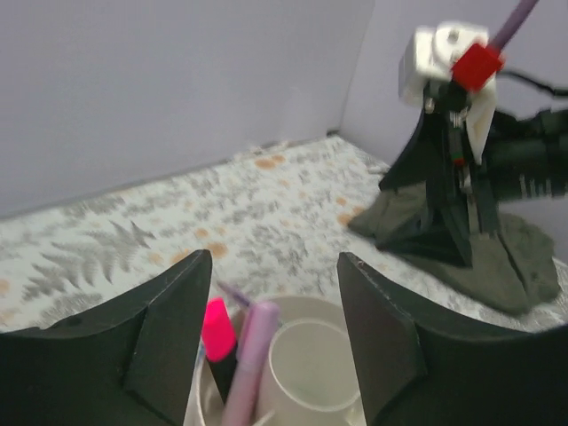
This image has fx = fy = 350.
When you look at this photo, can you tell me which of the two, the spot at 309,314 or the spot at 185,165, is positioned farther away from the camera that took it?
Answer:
The spot at 185,165
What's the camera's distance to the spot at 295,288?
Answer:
42.4 centimetres
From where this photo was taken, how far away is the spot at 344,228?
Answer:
53.9 centimetres
